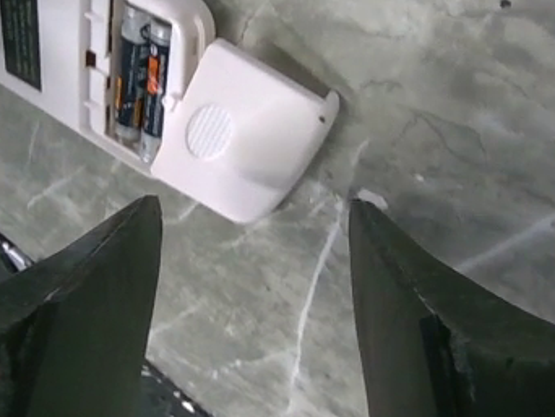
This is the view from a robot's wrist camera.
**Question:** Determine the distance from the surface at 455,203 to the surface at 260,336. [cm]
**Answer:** approximately 9.2 centimetres

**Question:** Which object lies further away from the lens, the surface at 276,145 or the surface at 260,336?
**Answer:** the surface at 260,336

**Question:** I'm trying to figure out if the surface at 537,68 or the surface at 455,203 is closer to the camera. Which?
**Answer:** the surface at 537,68

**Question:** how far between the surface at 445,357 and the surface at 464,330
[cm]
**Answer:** approximately 1.1 centimetres

